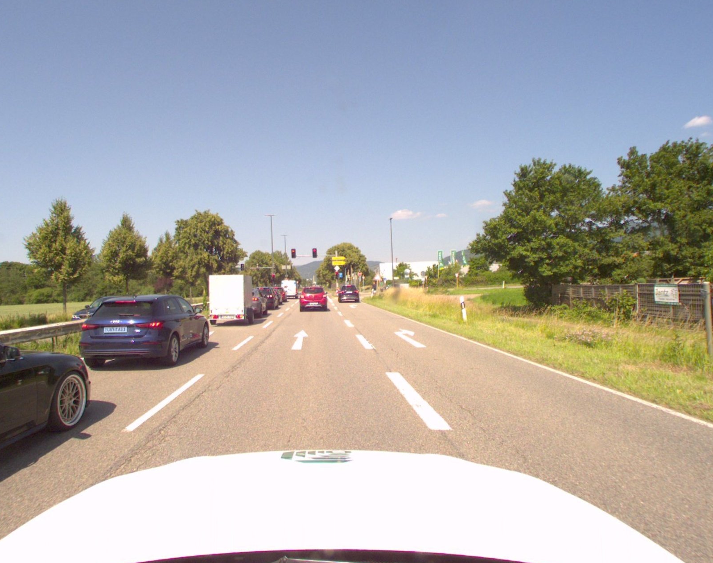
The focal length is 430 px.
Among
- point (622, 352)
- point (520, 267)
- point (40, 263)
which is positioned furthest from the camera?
point (40, 263)

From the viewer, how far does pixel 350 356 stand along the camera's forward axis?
9.53 metres

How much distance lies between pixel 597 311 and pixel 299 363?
757 inches

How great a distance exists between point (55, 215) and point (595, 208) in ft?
128

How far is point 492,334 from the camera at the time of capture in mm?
12968

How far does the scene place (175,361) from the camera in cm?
835

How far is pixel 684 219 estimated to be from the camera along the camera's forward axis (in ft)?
86.4

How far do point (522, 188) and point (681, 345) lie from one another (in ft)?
66.5

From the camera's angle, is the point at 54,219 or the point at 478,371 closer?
the point at 478,371

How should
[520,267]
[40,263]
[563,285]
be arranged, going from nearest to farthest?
[563,285], [520,267], [40,263]

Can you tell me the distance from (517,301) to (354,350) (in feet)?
97.7

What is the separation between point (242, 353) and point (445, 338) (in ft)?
18.8

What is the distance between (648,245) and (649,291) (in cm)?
799

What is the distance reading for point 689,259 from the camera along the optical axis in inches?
1044

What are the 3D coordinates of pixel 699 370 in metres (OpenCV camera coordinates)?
(5.53, 1.45, 7.71)

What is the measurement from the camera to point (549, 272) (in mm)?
25694

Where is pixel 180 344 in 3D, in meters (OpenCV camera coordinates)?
(-3.76, 1.32, 8.78)

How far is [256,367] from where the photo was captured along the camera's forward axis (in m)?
8.18

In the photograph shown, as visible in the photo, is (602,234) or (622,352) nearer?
(622,352)

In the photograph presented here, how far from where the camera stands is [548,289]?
92.3 feet

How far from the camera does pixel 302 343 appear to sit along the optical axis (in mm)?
11592

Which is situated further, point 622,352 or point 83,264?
point 83,264

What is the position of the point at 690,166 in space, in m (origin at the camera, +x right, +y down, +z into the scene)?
(20.00, -6.84, 28.73)
